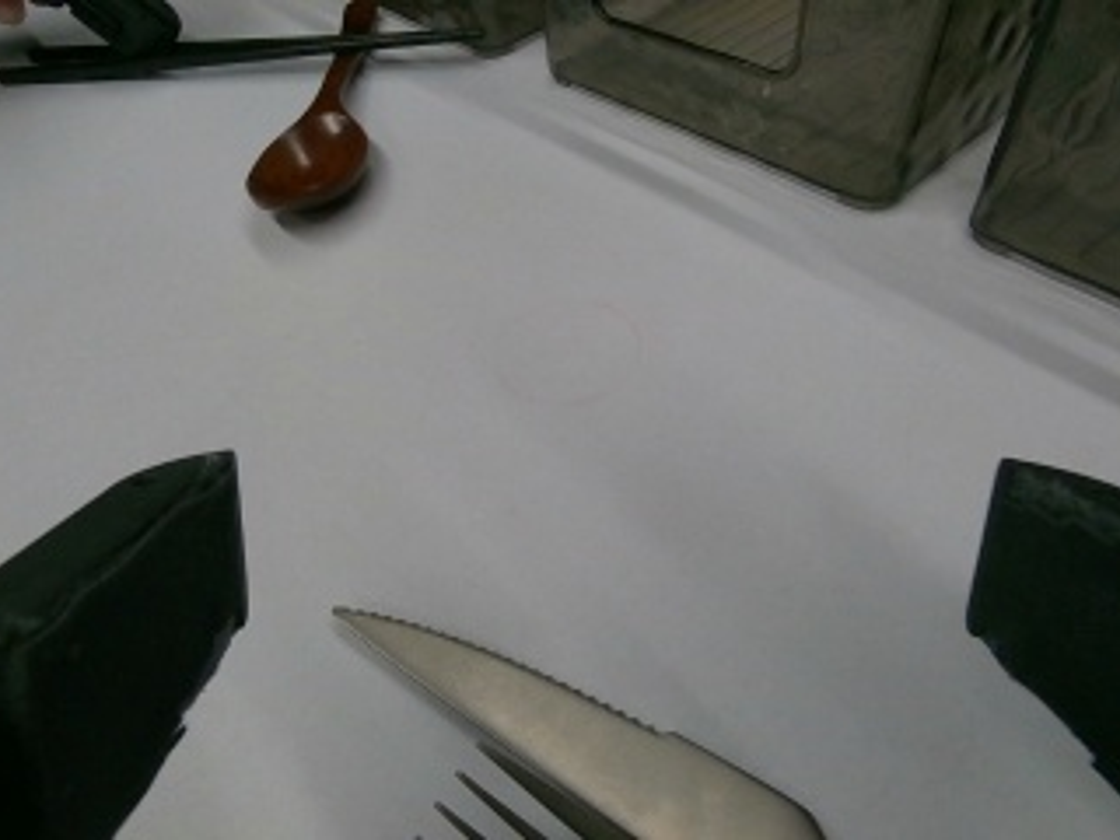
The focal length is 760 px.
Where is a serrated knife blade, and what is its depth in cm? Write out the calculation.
Position in the image: (666, 789)
Opposite edges: (552, 783), (591, 697)
Apparent size = sqrt((591 - 552)**2 + (783 - 697)**2) = 94 px
Actual size ~ 1.6 cm
Depth = focal length * actual size / apparent size = 760 * 1.6 / 94 = 12.9 cm
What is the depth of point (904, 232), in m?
0.214
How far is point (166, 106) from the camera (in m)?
0.331
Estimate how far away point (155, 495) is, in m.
0.072
